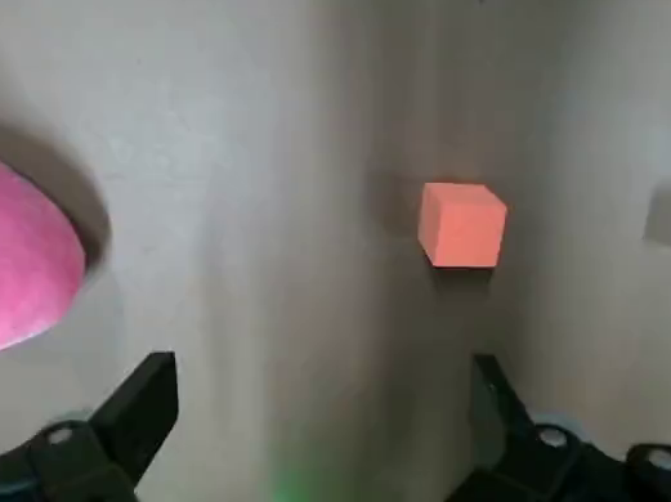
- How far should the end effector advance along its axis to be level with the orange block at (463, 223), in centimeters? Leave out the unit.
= 28.6
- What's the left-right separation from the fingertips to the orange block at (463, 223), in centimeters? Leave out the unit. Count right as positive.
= +10.0
